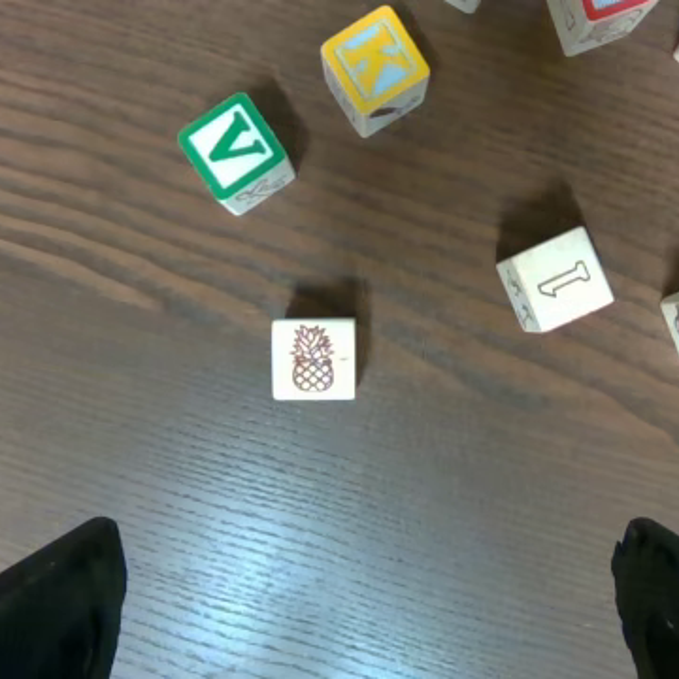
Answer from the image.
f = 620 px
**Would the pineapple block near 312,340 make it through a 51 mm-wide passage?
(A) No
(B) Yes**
B

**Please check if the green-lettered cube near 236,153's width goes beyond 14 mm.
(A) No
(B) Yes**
B

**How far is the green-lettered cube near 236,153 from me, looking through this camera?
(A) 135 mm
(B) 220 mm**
B

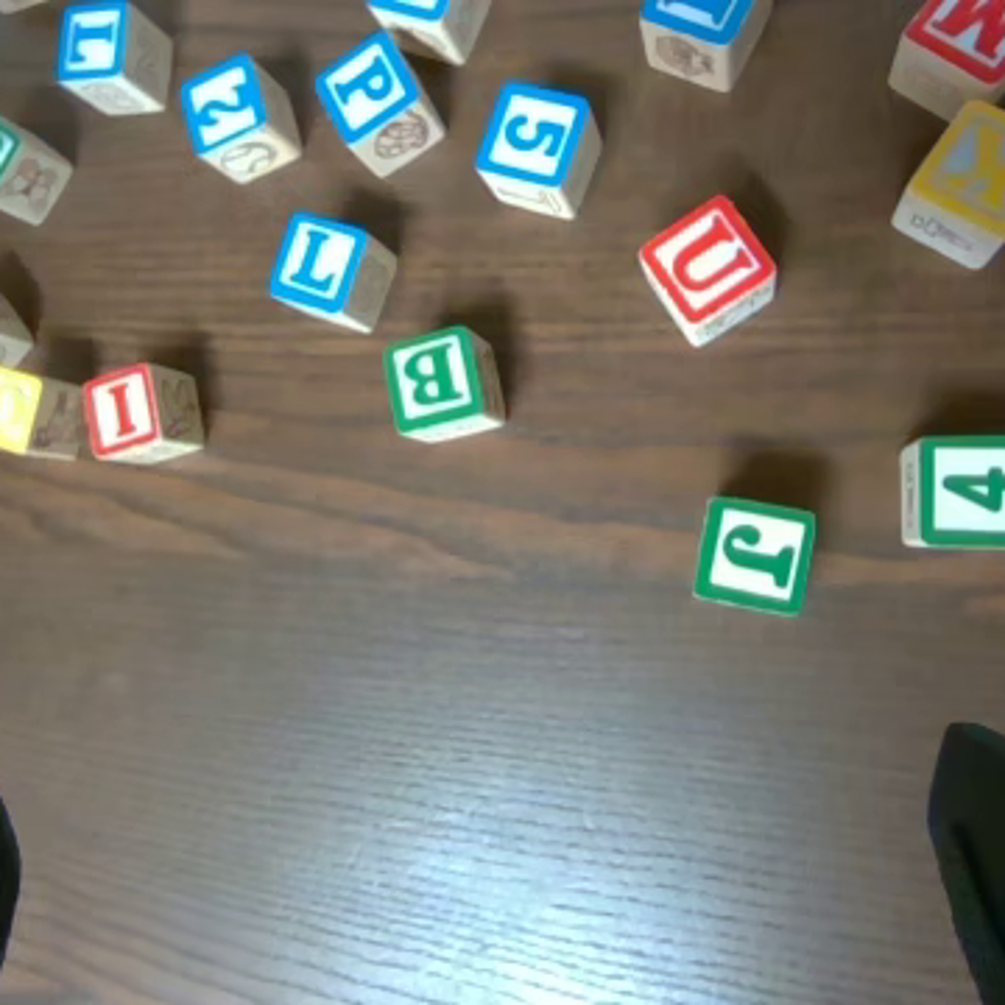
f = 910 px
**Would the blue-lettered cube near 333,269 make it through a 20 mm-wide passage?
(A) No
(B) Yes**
A

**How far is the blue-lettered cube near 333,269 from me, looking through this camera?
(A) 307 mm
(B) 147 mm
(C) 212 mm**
A

